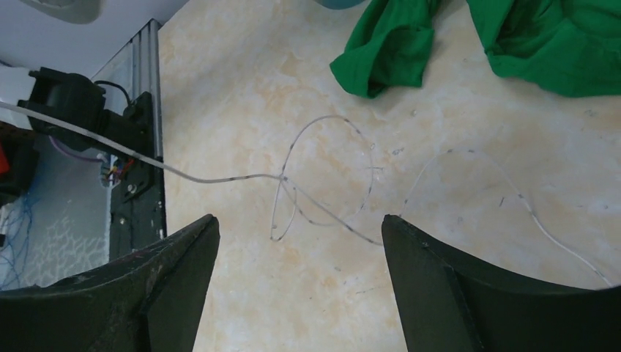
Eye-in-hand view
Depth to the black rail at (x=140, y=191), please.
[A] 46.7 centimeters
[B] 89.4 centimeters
[A]
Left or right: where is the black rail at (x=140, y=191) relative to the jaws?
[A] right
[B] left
[B]
